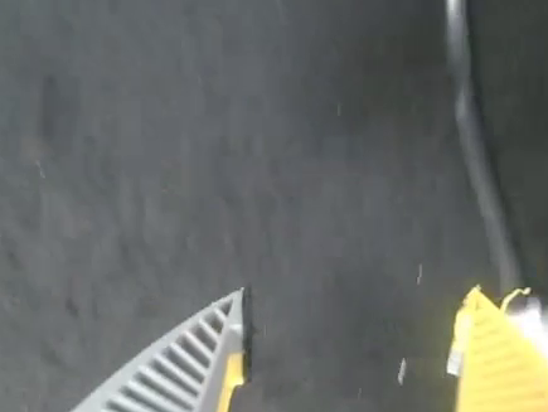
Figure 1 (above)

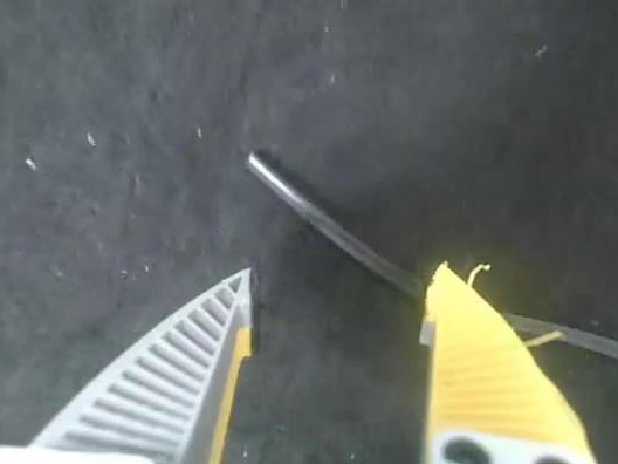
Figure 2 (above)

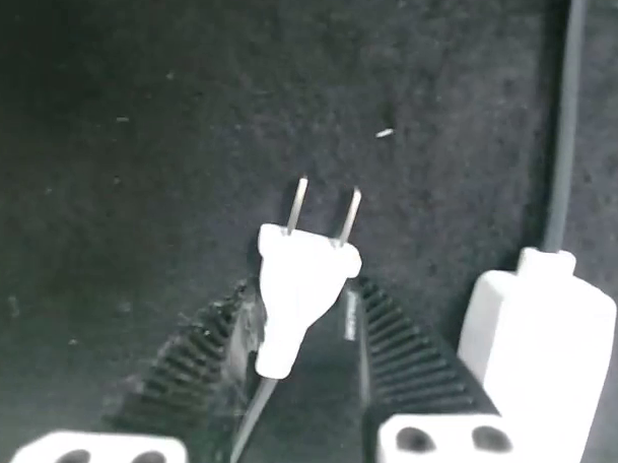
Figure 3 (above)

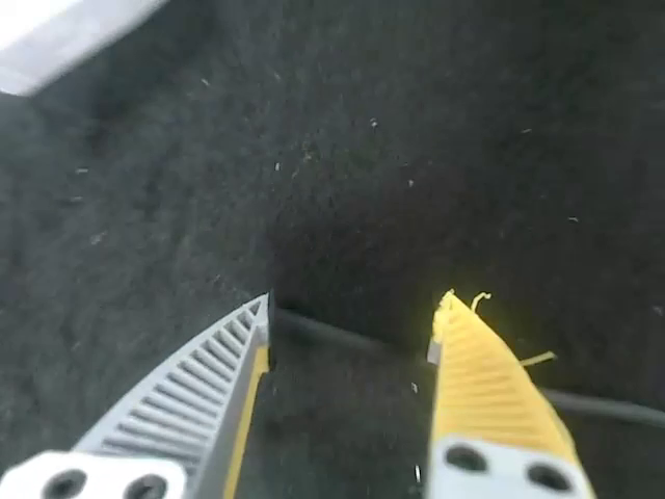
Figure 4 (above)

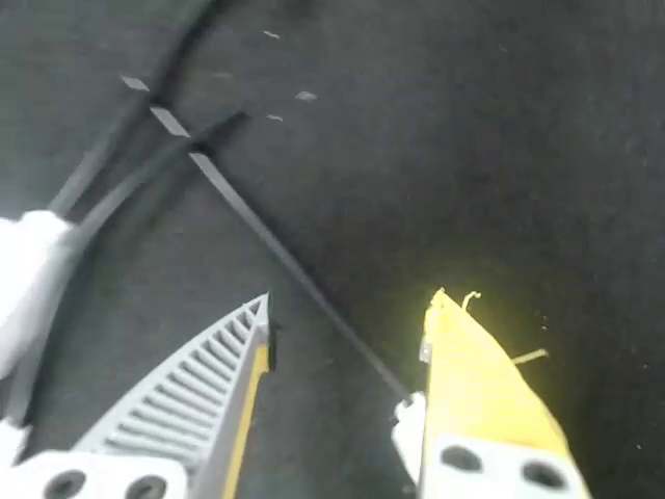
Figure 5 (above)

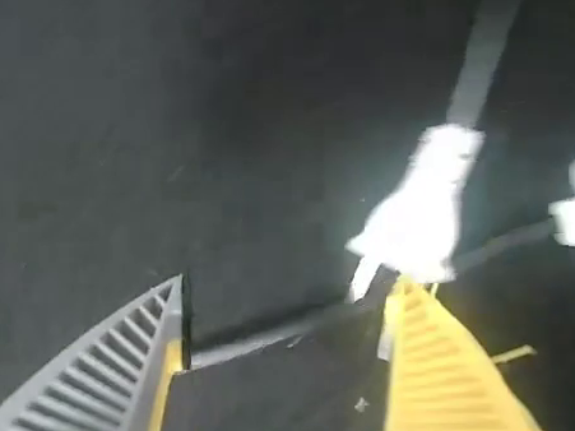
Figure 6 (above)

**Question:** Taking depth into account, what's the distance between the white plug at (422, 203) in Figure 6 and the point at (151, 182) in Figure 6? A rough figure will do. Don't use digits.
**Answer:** eight centimetres

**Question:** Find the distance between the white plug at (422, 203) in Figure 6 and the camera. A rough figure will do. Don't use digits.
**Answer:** sixteen centimetres

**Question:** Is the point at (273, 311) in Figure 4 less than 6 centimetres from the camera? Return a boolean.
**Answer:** false

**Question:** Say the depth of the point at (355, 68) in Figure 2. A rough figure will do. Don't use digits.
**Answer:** thirteen centimetres

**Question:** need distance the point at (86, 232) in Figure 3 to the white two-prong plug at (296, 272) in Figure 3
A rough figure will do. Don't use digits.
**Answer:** five centimetres

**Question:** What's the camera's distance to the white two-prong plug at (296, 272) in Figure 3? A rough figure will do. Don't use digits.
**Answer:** eleven centimetres

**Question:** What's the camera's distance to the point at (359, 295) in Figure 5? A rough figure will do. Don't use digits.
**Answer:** seventeen centimetres

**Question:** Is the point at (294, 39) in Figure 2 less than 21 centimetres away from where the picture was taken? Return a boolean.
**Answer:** true

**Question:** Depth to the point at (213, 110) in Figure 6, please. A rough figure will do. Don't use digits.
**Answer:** sixteen centimetres

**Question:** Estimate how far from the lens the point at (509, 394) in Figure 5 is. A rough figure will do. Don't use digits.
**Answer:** nine centimetres

